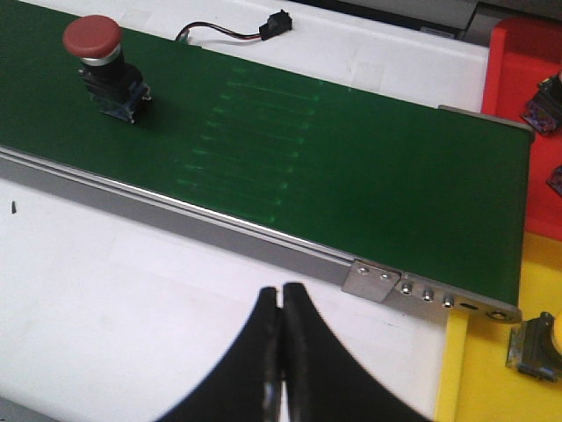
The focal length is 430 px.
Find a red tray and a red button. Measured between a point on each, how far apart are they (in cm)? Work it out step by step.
Red tray: at (525, 46), depth ≈ 47.2 cm
Red button: at (92, 35), depth ≈ 29.2 cm
Gap across the image ≈ 39.6 cm
Depth gap = 47.2 − 29.2 = 18.0 cm
Distance = √(gap across the image² + depth gap²) = √(39.6² + 18.0²) = 43.5 cm
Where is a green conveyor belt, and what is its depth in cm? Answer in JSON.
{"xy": [413, 188], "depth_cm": 32.6}
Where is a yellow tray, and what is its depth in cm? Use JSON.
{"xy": [483, 390], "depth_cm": 32.2}
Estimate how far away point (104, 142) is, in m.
0.341
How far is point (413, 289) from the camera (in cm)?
29.9
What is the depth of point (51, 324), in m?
0.342
